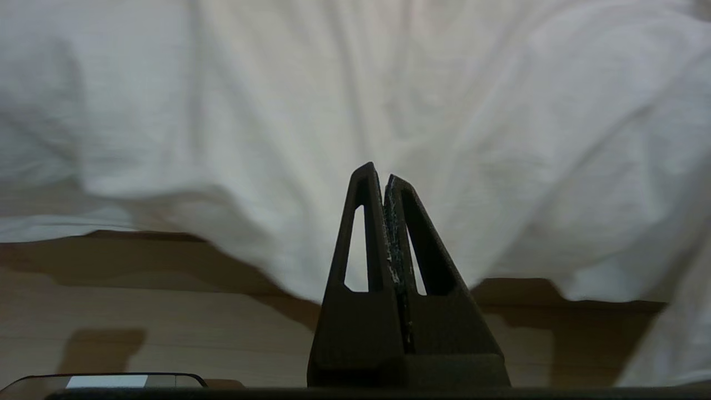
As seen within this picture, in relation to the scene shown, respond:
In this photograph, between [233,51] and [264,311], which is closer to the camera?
[233,51]

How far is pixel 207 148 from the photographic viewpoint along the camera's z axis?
0.33 metres

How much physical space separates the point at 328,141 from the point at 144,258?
59.8 cm

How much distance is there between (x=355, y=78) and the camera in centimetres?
35.8

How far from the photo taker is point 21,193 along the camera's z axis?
484 mm

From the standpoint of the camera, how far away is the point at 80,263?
0.76 metres

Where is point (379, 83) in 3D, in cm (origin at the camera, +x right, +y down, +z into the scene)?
(2.1, -12.1, 36.9)

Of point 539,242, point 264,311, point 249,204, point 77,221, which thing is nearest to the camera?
point 249,204

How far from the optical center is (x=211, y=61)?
354mm

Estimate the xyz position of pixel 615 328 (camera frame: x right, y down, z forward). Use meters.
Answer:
(0.526, 0.260, 0.733)

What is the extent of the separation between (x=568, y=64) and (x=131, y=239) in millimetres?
759

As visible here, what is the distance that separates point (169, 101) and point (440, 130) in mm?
282

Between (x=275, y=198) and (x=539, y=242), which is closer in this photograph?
(x=275, y=198)

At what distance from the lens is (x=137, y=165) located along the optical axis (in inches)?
14.47

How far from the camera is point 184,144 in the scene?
34.9 centimetres

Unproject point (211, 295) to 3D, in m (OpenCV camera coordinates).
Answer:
(-0.331, 0.211, 0.808)

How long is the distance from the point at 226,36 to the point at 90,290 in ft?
2.52

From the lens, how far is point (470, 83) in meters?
0.36

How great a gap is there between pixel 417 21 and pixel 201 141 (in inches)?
10.67

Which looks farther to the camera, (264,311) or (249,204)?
(264,311)

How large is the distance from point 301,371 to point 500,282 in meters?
0.43

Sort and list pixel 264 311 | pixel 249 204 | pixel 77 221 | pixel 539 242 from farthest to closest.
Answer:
pixel 264 311
pixel 77 221
pixel 539 242
pixel 249 204

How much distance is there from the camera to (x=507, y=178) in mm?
340
